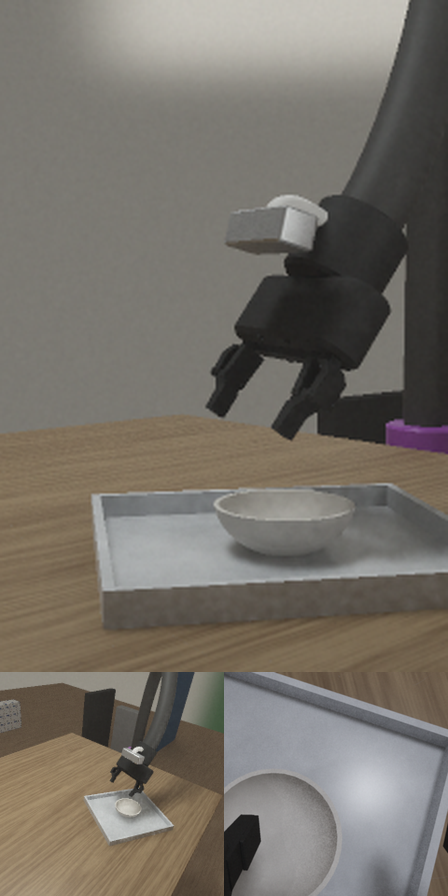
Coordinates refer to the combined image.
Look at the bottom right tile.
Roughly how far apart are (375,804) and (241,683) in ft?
0.488

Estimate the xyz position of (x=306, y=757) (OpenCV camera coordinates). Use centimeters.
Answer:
(-2.3, -2.1, 19.5)

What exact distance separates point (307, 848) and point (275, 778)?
0.054 meters

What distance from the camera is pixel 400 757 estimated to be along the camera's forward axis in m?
0.200

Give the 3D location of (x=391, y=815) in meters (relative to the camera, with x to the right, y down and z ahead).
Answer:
(0.041, 0.023, 0.189)

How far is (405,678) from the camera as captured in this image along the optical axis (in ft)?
0.724

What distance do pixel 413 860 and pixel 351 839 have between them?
46 millimetres

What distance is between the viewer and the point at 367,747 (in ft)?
0.657

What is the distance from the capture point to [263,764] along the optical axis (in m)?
0.191

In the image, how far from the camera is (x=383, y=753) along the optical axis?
0.200 meters

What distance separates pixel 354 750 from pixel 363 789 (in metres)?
0.032

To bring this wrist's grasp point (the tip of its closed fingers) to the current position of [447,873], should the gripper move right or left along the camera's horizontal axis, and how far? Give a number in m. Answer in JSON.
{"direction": "right", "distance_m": 0.073}

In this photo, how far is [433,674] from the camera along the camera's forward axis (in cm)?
22.4

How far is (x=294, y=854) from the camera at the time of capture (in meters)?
0.173

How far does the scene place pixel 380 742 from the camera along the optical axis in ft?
0.662

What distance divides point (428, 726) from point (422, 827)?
75 millimetres

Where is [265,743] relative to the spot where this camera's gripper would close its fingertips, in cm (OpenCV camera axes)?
(-6.3, -5.3, 8.4)

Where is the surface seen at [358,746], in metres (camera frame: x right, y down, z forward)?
(0.018, -0.029, 0.200)

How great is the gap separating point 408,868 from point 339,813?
0.202 feet

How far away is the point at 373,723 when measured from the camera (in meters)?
0.205
